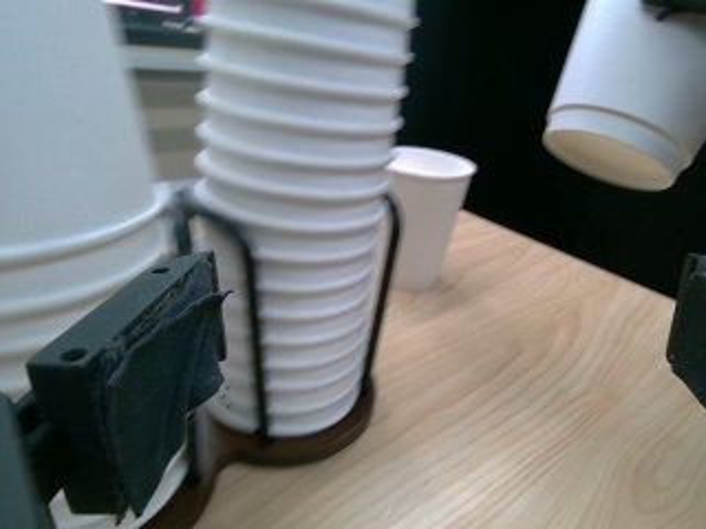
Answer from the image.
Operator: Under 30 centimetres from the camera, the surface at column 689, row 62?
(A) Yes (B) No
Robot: A
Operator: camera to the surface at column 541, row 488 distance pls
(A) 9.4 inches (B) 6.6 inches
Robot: A
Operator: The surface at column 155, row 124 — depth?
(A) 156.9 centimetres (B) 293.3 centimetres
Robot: A
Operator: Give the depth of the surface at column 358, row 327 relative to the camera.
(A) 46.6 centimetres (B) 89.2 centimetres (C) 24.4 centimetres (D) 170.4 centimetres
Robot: C
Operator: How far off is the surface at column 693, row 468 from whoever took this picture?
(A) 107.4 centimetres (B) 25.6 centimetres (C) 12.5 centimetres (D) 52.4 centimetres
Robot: B
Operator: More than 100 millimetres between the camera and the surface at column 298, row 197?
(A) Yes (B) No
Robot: A
